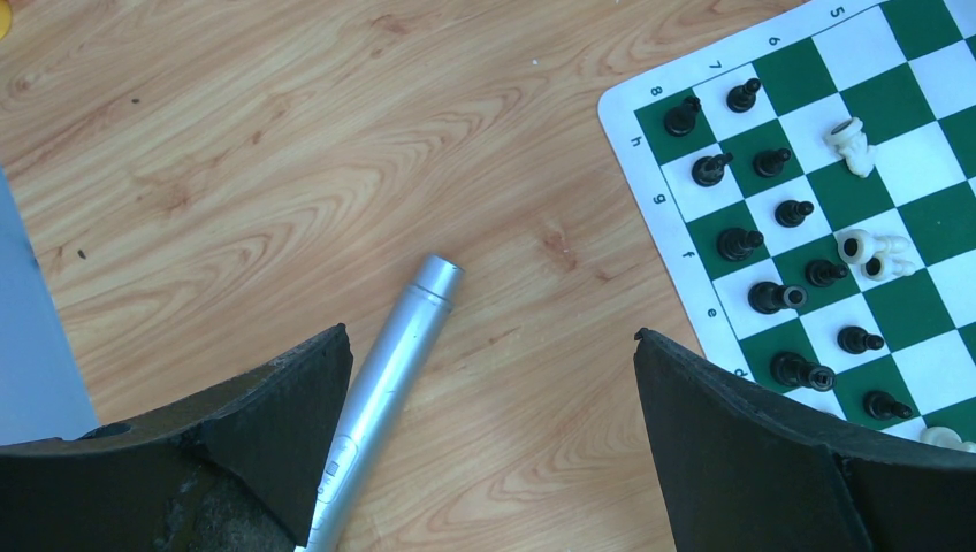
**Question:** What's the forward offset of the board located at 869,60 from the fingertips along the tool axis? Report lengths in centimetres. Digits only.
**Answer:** 19.9

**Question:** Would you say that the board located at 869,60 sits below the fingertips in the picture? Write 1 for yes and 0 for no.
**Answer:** 0

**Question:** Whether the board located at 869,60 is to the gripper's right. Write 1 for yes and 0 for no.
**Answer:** 1

